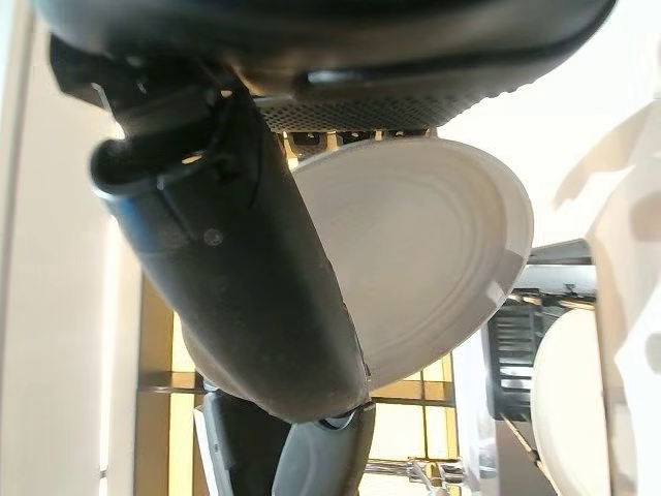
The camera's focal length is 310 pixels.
What's the distance to the spot at pixel x=270, y=301 from the camera position? Measure in cm. -> 6.6
the depth at the spot at pixel x=196, y=198? Measure in cm. -> 5.3
What is the distance between the camera and the spot at pixel x=392, y=227? Measure in cm. -> 17.4
Quick one: depth of the spot at pixel x=264, y=389? Measure in cm. -> 7.9
If you measured straight from the spot at pixel x=205, y=191 to the spot at pixel x=270, y=301 with a ruler, what would you get? Measure in cm. -> 2.5
Camera-to-spot at pixel x=520, y=192 range? Measure in cm. -> 15.9
